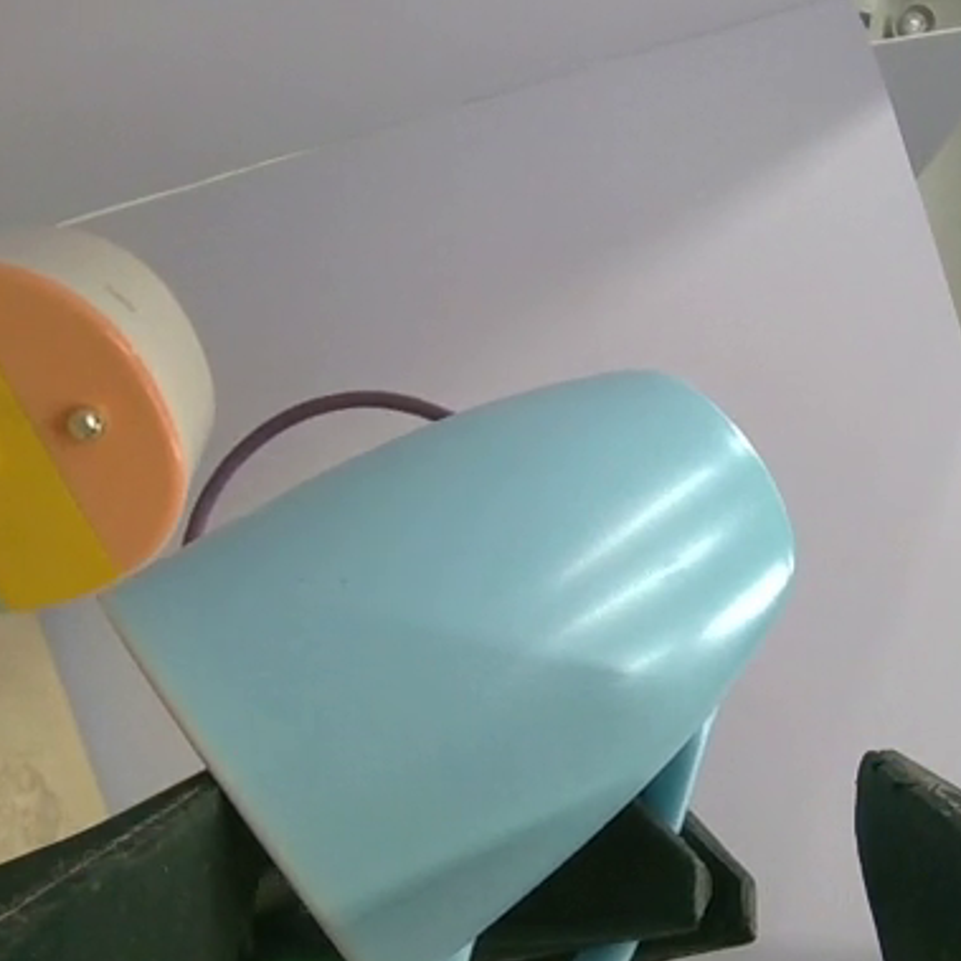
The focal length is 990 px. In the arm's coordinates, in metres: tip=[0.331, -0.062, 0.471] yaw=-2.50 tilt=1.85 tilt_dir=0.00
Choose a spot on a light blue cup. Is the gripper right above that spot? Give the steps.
Light blue cup: at (477, 637)
Spot straight below the gripper: (561, 772)
Gap right in the image ≈ -0.022 m
Gap up in the image ≈ -0.014 m (measured in the arm's xy plane; from this camera angle, the point appears above the landing spot)
Image right, in the arm's axes = (cos(yaw), sin(yaw)) = (cos(-2.50), sin(-2.50)) = (-0.801, -0.598)
Image up, in the arm's axes = (-sin(yaw), cos(yaw)) = (0.598, -0.801)
Move = gap right × image right + gap up × image up = -0.022 × (-0.801, -0.598) + (-0.014) × (0.598, -0.801) = (0.009, 0.024) m
Goal = tip + move = (0.331, -0.062) + (0.009, 0.024) = (0.340, -0.038) m
Length of the move = √(0.009² + 0.024²) = 0.026 m
Lined up (within 0.02 m)? 0.026 ≥ 0.02, so no
